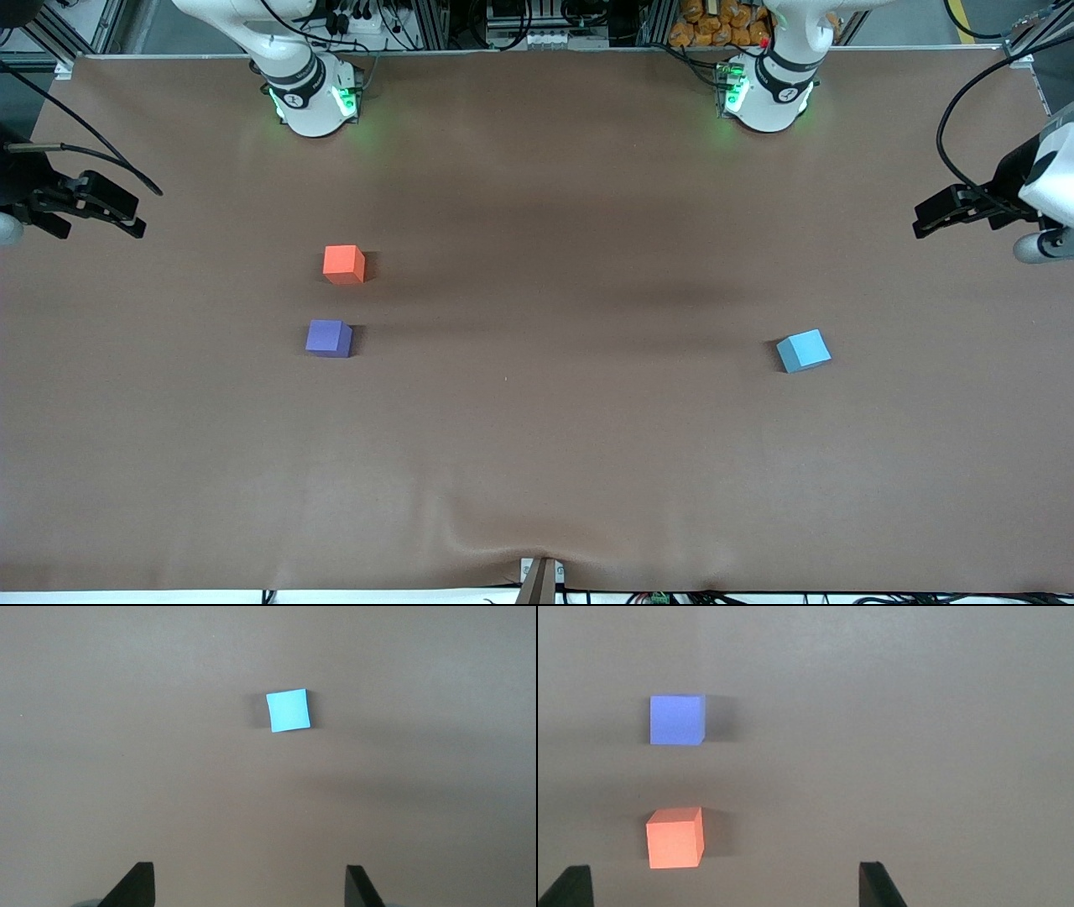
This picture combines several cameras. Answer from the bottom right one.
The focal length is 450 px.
Quick check: fingertips to the purple block at (x=678, y=720), along the approach axis, how far? Use cm. Answer: 39.2 cm
Lateral offset, tool tip to the purple block at (x=678, y=720)? Use cm. Answer: left by 8.1 cm
How far does the TCP still need to travel forward to reach the level of the orange block at (x=674, y=838)? Use cm. Answer: 39.4 cm
quick check: the orange block at (x=674, y=838) left or right of the tool tip Answer: left
